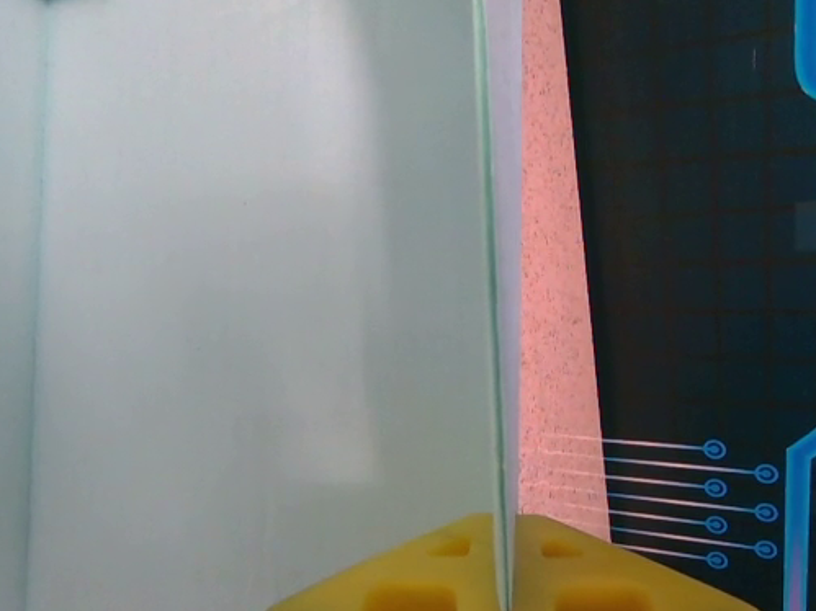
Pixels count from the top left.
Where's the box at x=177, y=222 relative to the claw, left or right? Easy: left.
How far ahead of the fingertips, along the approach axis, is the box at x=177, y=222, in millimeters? 49 mm ahead.
